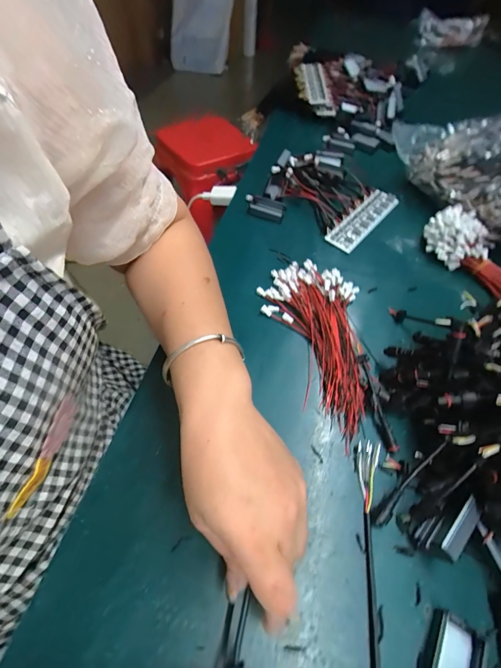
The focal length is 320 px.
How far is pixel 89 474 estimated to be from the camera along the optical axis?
305 mm

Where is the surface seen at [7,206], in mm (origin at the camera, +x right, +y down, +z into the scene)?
(-112, -59, 149)

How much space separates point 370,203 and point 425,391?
0.337 m

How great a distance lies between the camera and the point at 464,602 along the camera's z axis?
0.232 meters

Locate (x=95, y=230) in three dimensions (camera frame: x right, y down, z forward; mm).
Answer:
(-111, -74, 230)

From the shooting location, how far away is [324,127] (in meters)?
0.687

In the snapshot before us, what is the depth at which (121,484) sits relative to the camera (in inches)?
10.35

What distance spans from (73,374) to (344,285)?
0.310 metres

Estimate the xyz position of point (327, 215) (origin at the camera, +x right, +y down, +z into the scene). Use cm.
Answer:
(11.4, -17.5, 47.6)

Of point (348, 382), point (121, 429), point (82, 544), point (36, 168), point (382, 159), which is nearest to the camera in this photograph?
point (36, 168)

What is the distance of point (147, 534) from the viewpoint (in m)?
0.240

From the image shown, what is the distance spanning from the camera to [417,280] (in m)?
0.437

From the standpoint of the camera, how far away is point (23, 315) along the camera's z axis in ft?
0.547

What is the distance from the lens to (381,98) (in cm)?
64.5

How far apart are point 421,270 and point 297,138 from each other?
55.5cm

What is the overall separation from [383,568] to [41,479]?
25.0 centimetres

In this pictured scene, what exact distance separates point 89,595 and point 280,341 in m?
0.266

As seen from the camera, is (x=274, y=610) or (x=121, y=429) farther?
(x=121, y=429)

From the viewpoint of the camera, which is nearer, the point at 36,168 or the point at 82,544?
the point at 36,168

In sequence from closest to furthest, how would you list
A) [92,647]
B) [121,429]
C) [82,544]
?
[92,647], [82,544], [121,429]

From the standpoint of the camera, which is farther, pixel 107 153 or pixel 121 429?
pixel 121 429

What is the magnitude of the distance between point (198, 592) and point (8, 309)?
0.221 meters

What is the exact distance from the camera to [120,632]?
213 mm
